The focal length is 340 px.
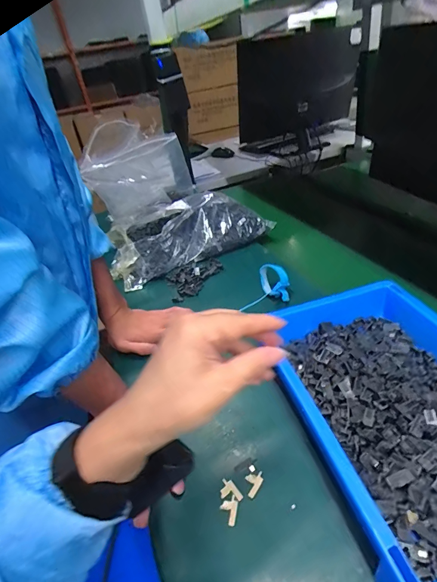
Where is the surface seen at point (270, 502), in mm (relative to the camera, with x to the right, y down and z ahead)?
(52, 210, 334)

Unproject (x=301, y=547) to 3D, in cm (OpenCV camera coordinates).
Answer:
(7.5, 23.0, 30.3)

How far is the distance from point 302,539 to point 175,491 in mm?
132

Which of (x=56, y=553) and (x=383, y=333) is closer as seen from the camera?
(x=56, y=553)

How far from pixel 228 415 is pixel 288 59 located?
118.0cm

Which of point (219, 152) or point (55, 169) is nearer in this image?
point (55, 169)

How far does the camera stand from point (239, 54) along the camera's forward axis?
1.034 metres

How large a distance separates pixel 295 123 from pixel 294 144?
75mm

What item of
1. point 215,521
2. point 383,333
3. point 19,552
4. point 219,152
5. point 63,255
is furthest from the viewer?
point 219,152

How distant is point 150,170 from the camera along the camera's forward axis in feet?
2.659

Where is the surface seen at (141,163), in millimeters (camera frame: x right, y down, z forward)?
(-175, -293, 772)

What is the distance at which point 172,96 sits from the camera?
912mm

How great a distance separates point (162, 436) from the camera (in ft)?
0.691

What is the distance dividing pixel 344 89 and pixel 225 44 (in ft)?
2.746

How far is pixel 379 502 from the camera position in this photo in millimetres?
290

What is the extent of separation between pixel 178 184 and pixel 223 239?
0.905ft

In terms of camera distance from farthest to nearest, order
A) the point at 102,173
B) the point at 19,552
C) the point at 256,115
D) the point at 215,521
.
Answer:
the point at 256,115, the point at 102,173, the point at 215,521, the point at 19,552

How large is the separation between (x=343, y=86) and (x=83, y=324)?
1358mm

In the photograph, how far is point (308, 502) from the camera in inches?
12.90

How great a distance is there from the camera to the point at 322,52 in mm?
1151

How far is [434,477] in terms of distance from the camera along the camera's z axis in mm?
301

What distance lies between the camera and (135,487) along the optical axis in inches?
9.80

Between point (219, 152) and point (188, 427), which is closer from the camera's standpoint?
point (188, 427)
